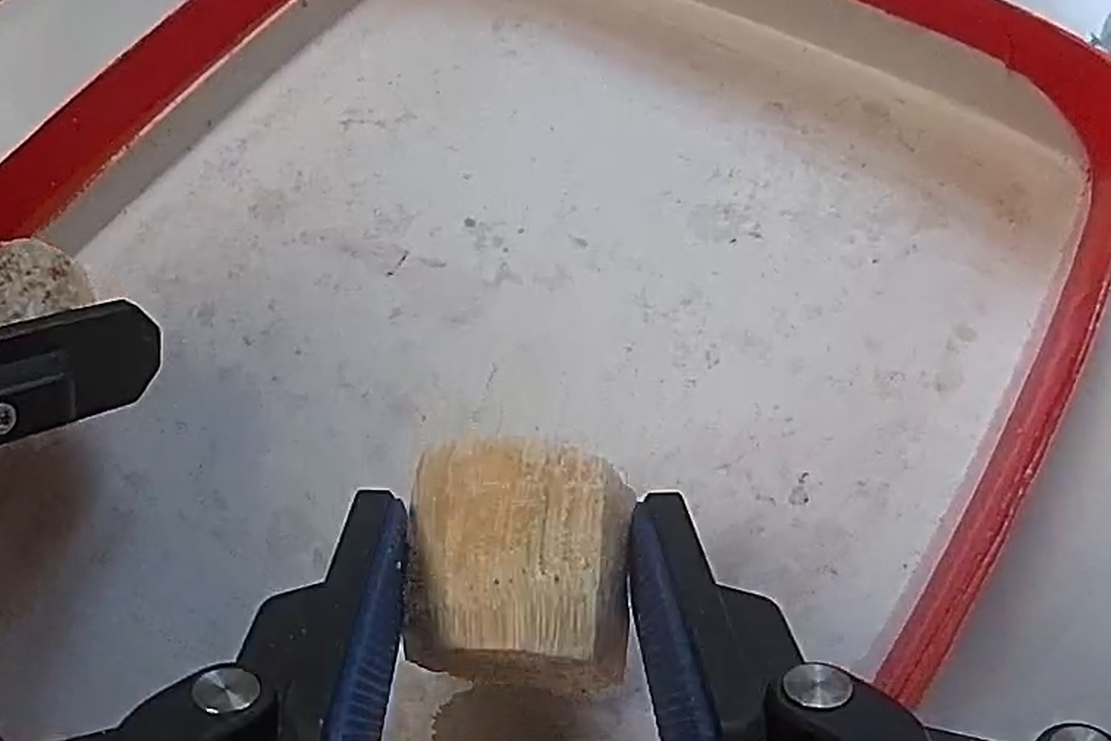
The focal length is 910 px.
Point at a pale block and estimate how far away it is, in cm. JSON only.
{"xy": [514, 567], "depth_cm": 10.7}
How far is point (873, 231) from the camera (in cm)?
17.1
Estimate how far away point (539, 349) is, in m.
0.17
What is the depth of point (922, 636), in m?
0.11
